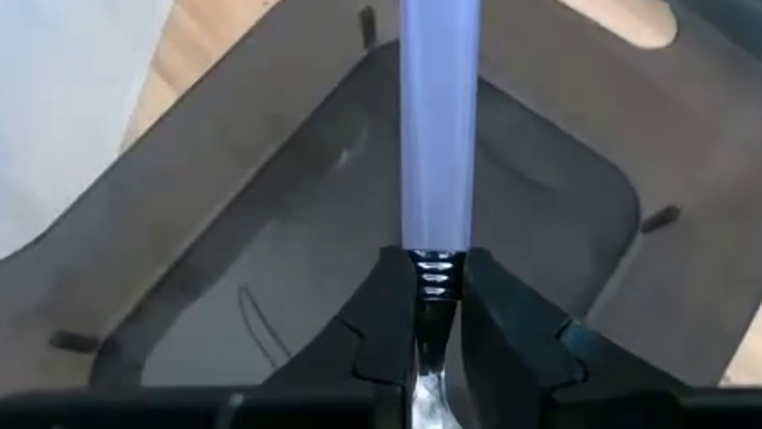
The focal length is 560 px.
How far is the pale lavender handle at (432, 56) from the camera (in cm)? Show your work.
Real size: about 1.6 cm
Endpoints: (402, 56), (477, 56)
Size in the image = 477 - 402 = 75 px
Distance from the camera = focal length * real size / size in the image = 560 * 1.6 / 75 = 11.9 cm
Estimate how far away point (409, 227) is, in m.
0.108
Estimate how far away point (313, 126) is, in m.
0.207
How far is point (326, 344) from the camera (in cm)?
6.7
